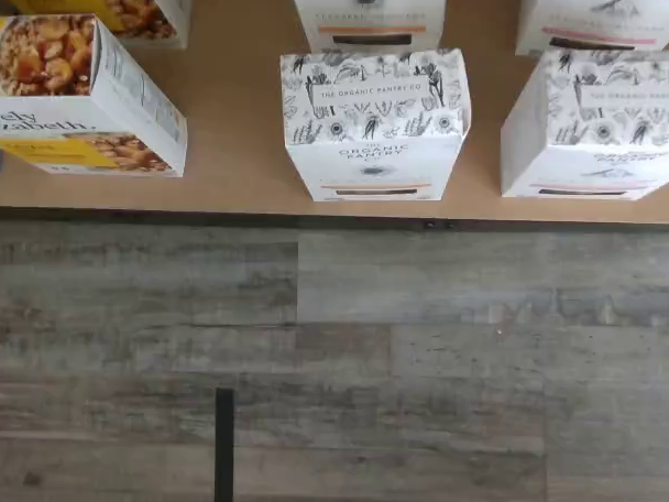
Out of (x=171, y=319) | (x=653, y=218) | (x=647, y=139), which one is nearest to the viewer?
(x=647, y=139)

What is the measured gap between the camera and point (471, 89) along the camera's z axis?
62.4cm

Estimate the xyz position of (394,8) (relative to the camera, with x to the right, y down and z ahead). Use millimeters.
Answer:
(48, -194, 537)

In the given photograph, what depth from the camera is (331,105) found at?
0.44m

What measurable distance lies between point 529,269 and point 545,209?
0.281ft

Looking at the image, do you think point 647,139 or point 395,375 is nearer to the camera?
point 647,139

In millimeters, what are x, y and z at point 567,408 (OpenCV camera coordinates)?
(226, 153, 642)

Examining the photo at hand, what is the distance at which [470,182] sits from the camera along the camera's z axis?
612 millimetres

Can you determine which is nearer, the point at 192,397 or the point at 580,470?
the point at 580,470

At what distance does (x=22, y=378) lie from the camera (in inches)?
27.35

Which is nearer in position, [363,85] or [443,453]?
[363,85]

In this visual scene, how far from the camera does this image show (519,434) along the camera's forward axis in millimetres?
642

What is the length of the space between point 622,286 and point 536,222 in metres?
0.12

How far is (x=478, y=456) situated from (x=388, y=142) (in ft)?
1.15

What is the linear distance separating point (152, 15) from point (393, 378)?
1.322 ft

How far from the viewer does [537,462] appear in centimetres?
63.7

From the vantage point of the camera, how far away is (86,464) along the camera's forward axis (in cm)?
67.7

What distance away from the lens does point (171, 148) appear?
59.0 cm

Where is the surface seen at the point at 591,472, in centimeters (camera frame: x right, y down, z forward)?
(24.6, 21.2, 63.1)

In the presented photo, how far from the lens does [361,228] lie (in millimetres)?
685

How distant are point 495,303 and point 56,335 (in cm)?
45.3

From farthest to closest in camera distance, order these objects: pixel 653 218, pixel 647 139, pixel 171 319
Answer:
1. pixel 171 319
2. pixel 653 218
3. pixel 647 139

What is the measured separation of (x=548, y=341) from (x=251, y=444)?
0.31 meters
